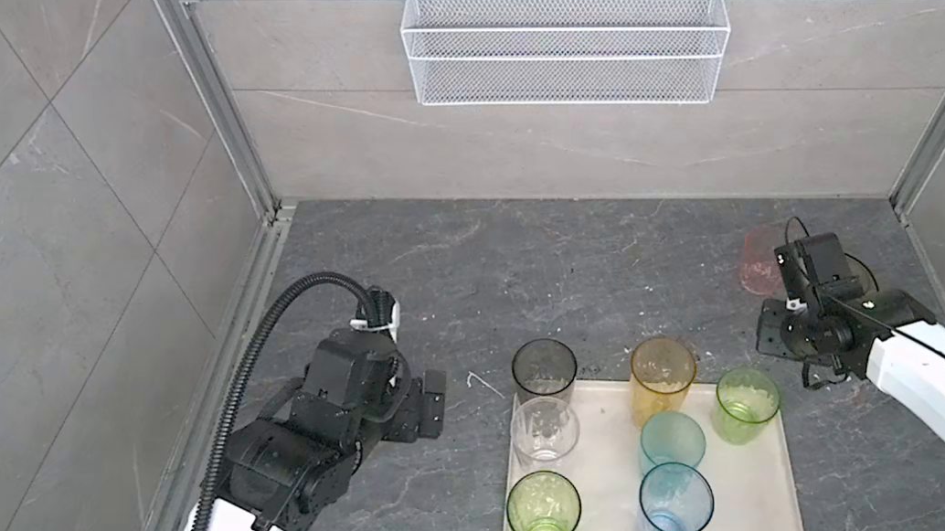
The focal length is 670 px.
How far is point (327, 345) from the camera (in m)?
0.528
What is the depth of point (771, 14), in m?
0.996
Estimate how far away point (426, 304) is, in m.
1.092
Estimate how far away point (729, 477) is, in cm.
90.5
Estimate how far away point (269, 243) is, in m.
1.209
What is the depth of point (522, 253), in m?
1.164
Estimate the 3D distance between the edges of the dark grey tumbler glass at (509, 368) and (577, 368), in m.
0.088
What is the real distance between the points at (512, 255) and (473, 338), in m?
0.183
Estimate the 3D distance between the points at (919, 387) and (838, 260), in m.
0.164
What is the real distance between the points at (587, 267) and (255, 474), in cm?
72.8
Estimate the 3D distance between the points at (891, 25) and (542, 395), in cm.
76.2
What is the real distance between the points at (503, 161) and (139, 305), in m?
0.613
